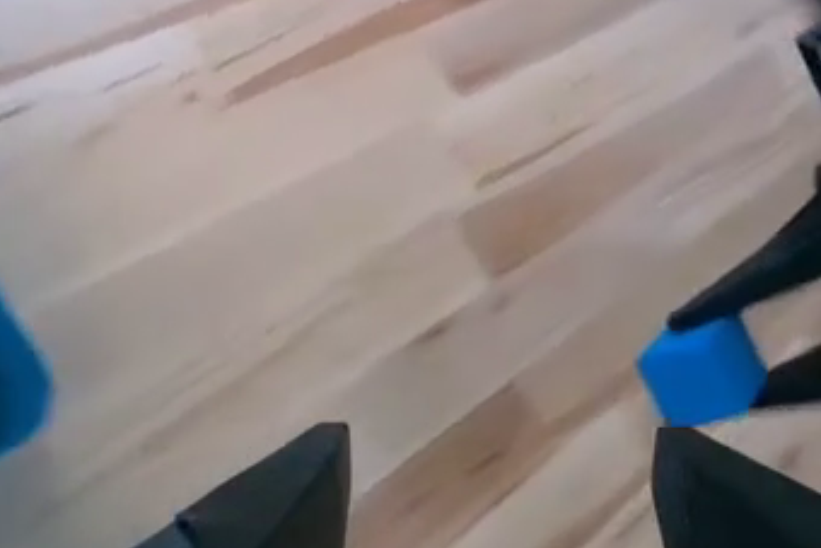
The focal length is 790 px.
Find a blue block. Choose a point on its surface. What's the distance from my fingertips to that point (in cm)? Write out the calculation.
Where the fingertips would meet: pixel (517, 465), depth ~ 11.0 cm
Blue block: pixel (699, 365), depth ~ 27.6 cm
Forward = object depth - fingertip depth = 27.6 - 11.0 = 16.6 cm
Right of the fingertips ~ 8.0 cm
Down from the fingertips ~ -0.6 cm
Distance = sqrt(forward**2 + right**2 + down**2) = sqrt(16.6**2 + 8.0**2 + (-0.6)**2) = 18.4 cm
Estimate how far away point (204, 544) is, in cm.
6.9
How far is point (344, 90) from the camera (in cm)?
38.4
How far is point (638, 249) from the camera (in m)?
0.445
